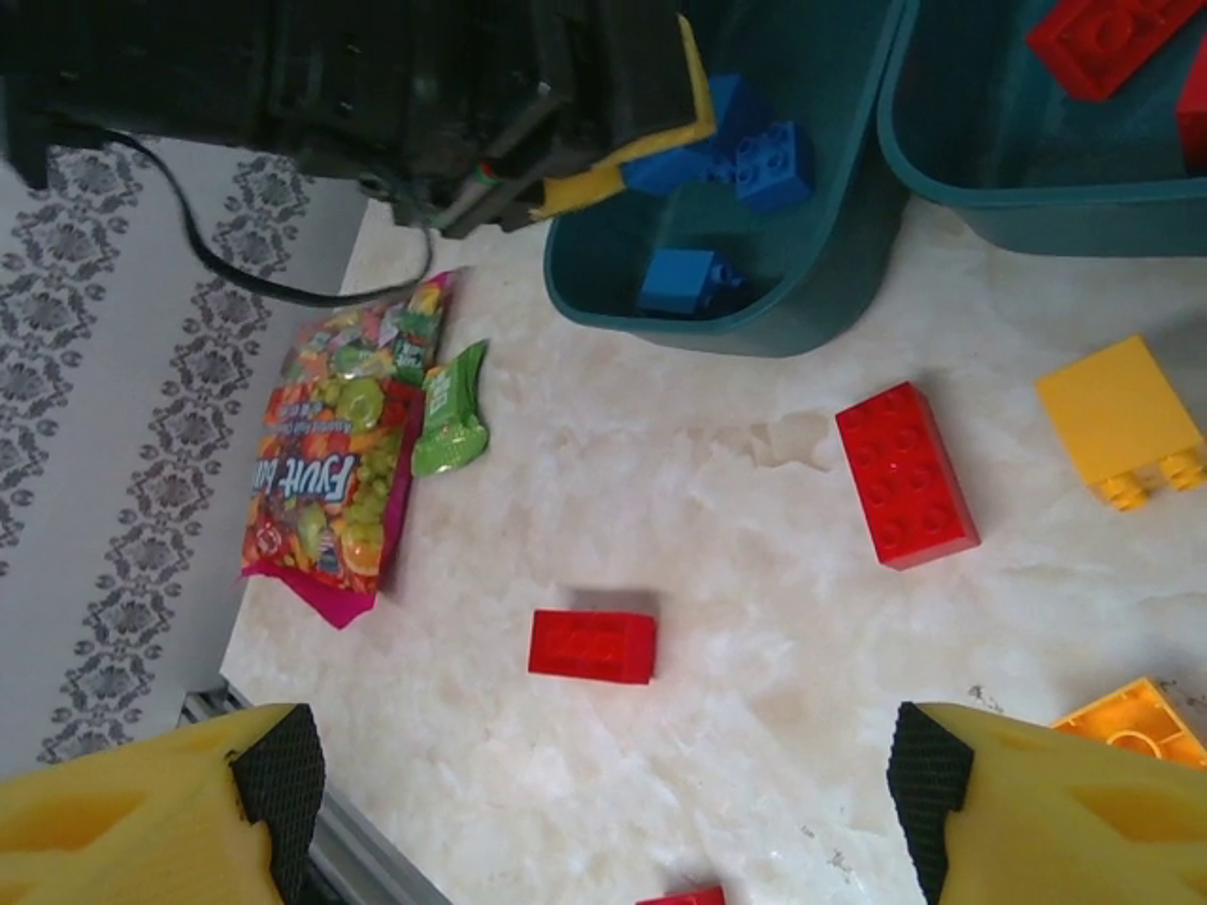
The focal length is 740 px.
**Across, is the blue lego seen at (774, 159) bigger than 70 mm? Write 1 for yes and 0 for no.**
0

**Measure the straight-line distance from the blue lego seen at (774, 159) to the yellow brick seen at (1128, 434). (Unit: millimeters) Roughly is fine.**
Best guess: 200 mm.

